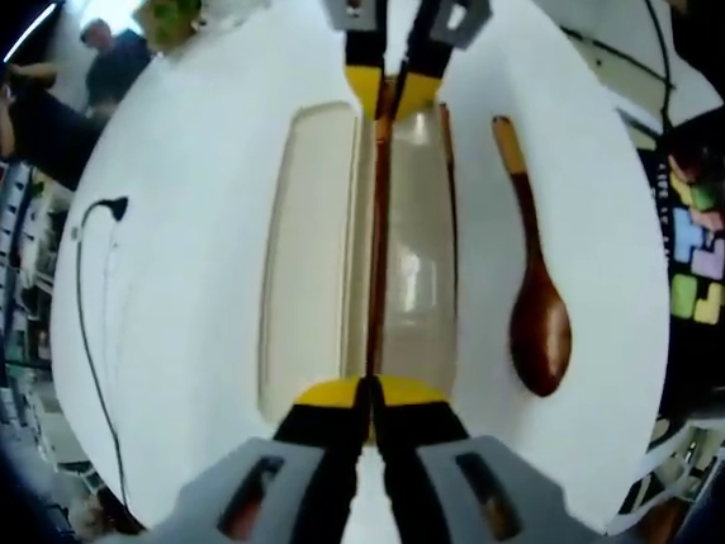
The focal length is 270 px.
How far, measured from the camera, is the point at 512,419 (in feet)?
0.392

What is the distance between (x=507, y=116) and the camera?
0.520ft

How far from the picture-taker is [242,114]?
8.83 inches

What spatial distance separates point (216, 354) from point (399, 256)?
0.491 ft

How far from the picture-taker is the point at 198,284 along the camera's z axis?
187mm

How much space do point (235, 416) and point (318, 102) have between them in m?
0.266

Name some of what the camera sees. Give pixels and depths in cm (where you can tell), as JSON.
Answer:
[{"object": "colourful block-pattern mat", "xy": [700, 263]}, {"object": "cream cutlery case", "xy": [313, 250], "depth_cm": 16.7}, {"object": "person", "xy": [117, 60]}, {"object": "dark wooden chopstick", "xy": [378, 237], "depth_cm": 14.4}, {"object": "wooden spoon", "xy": [535, 301], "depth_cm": 12.2}, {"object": "black cable", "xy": [80, 275]}]

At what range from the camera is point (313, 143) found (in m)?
0.188

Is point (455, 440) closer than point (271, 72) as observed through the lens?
Yes

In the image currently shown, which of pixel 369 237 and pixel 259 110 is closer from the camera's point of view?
pixel 369 237

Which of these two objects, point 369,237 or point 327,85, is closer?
point 369,237

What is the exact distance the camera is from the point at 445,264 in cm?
13.6

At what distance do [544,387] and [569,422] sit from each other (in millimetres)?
50

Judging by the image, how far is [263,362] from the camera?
15.8 centimetres

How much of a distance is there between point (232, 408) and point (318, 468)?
0.145 meters

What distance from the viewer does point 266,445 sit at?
57mm

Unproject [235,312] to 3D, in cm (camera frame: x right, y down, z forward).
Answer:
(-9.1, 3.0, 17.3)

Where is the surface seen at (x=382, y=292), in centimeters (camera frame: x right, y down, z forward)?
(1.0, 1.0, 13.6)
